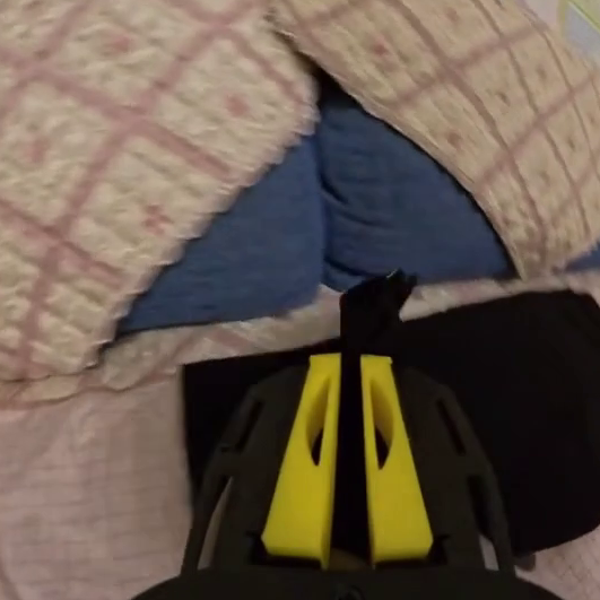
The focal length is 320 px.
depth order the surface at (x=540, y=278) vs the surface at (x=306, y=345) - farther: The surface at (x=540, y=278)
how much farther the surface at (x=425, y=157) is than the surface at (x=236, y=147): 8.5 centimeters
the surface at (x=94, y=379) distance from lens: 46.9 centimeters
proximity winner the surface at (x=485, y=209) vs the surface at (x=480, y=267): The surface at (x=485, y=209)
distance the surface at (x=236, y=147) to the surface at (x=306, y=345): 32.9 centimeters
